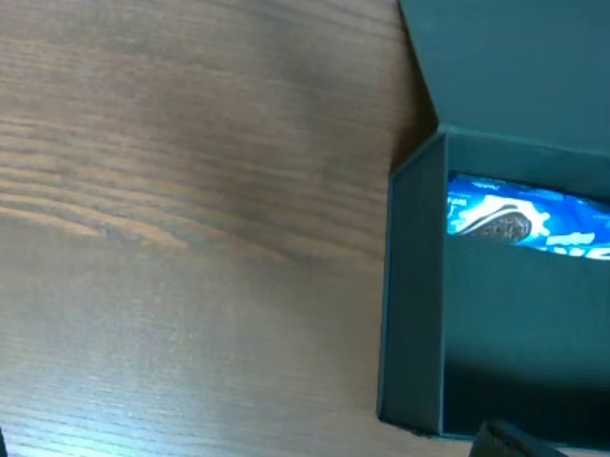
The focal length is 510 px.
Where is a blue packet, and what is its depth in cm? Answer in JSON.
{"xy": [504, 211], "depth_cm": 33.4}
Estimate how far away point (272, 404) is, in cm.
34.8
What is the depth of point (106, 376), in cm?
34.0
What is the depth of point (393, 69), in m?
0.400
